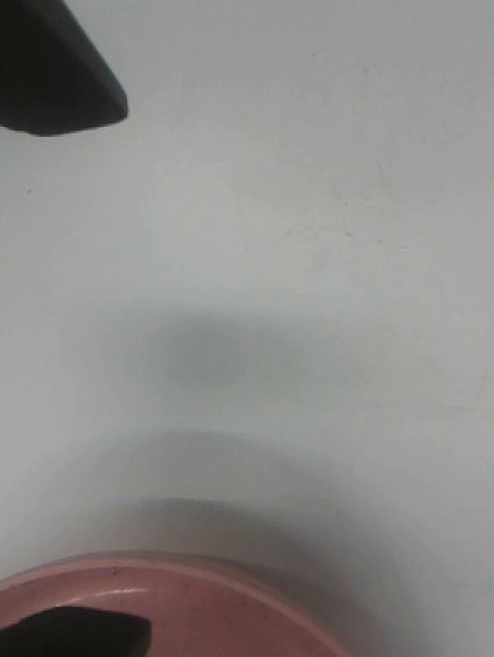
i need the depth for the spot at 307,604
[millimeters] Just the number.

227

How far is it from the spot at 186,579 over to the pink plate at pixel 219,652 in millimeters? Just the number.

29

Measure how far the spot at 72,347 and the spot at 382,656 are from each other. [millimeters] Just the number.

161

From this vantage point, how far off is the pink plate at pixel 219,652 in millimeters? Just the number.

225

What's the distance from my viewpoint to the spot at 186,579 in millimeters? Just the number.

225

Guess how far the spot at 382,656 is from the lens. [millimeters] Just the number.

224

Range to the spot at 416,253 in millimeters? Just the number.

228

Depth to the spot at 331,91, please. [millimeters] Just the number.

233

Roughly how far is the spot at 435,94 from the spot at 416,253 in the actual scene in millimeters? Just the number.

57

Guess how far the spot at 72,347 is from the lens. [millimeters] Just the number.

237

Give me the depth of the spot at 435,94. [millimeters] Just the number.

229

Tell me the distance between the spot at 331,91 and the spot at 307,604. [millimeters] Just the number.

187

